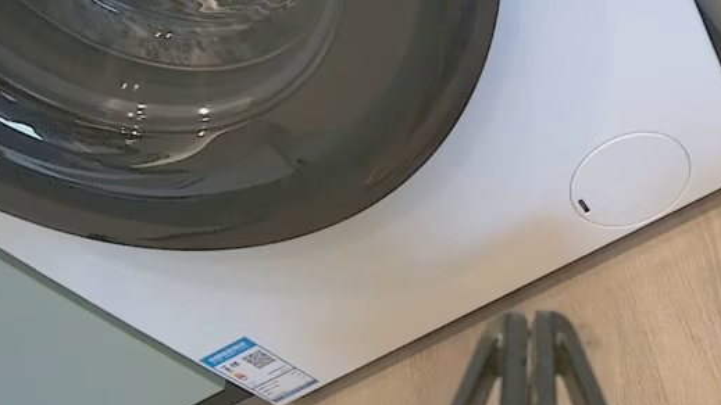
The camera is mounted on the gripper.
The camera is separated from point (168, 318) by 74 centimeters.
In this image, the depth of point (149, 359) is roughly 81 centimeters.
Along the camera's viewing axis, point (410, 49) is 49 centimeters out.
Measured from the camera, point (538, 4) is 49 centimeters away.
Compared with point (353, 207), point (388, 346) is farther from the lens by 19 centimeters.
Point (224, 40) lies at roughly 55 centimeters from the camera.
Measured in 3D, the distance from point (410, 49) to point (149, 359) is 50 centimeters.
